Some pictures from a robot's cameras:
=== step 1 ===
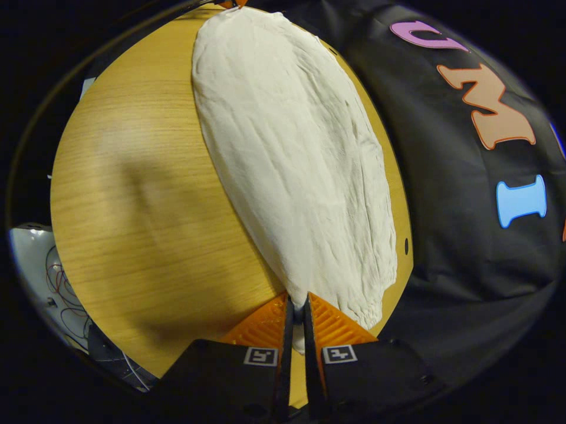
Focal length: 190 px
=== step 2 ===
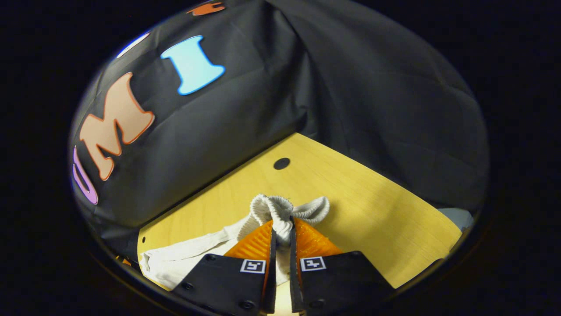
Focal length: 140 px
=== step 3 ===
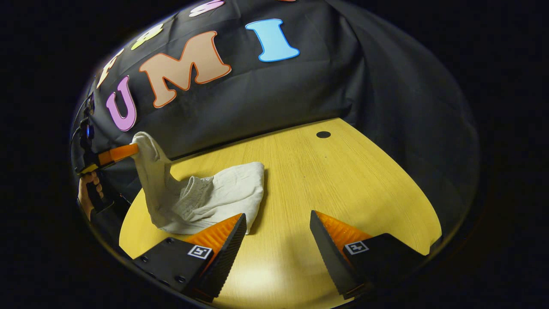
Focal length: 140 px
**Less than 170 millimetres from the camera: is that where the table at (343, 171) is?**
no

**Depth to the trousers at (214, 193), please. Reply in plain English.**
Maybe 339 millimetres.

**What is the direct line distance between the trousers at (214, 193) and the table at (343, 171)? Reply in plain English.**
It's about 351 millimetres.

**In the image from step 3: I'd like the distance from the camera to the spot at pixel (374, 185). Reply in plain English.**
Roughly 256 millimetres.

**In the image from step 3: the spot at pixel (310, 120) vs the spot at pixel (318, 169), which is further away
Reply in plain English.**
the spot at pixel (310, 120)

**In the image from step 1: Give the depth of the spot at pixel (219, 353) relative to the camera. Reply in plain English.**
About 58 millimetres.

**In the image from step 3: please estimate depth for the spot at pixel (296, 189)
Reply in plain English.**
324 millimetres or so.

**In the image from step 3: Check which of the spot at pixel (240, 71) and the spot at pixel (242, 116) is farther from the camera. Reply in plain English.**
The farther one is the spot at pixel (242, 116).

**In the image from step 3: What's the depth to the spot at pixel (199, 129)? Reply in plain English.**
Approximately 579 millimetres.

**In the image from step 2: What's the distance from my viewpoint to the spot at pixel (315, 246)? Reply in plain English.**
Somewhere near 80 millimetres.

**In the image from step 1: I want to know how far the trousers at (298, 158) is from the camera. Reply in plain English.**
Estimated at 153 millimetres.

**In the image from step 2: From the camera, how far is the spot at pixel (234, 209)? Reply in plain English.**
Approximately 313 millimetres.

